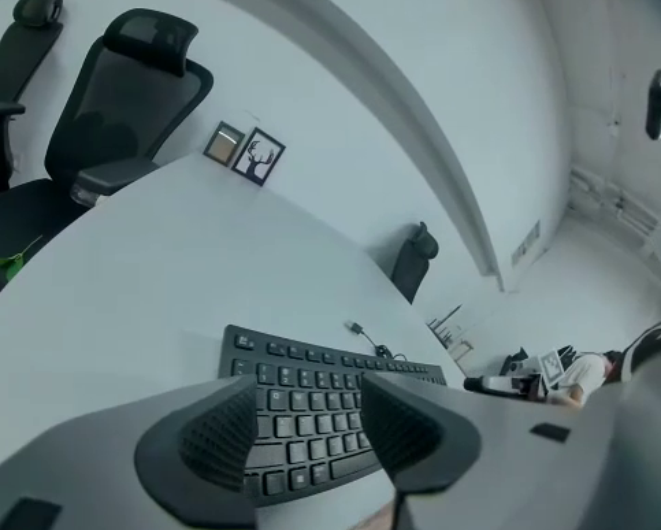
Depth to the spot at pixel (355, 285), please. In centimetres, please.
58
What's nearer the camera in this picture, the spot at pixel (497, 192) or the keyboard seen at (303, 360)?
keyboard seen at (303, 360)
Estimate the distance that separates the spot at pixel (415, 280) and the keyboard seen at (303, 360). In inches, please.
54
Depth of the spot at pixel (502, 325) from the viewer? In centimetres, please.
218
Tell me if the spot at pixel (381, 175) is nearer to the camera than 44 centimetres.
No
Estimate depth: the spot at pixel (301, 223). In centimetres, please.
74
